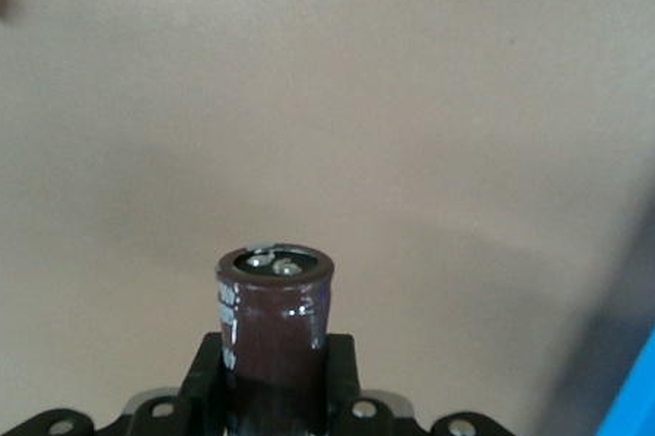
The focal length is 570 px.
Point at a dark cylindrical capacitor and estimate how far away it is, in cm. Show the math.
Pixel: (273, 286)
Edges: (226, 376), (323, 376)
Apparent span = 323 − 226 = 97 px
Real span ≈ 2.4 cm
Depth = focal length × real span / apparent span = 570 × 2.4 / 97 = 14.1 cm
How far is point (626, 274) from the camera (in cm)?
27.6
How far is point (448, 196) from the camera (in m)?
0.283
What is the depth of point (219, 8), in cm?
28.2
